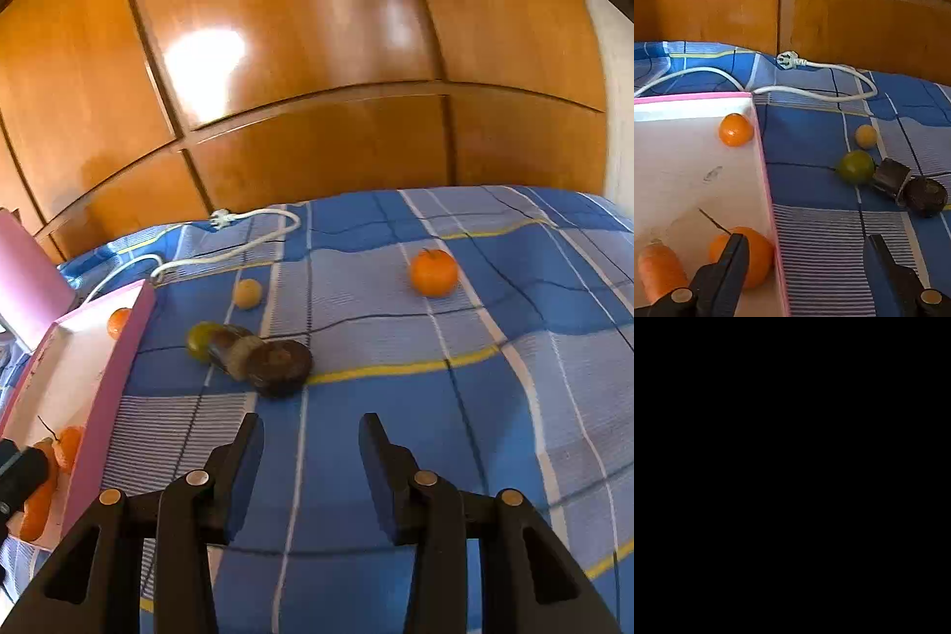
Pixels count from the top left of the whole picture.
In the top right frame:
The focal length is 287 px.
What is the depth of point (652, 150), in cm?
27.1
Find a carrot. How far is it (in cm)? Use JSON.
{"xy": [663, 273], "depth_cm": 14.3}
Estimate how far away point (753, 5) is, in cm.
42.5
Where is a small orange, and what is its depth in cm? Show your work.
Position in the image: (735, 129)
Opposite edges: (736, 113), (736, 147)
Apparent size = 147 - 113 = 34 px
Actual size ~ 3.4 cm
Depth = focal length * actual size / apparent size = 287 * 3.4 / 34 = 28.7 cm
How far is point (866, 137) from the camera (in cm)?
30.9
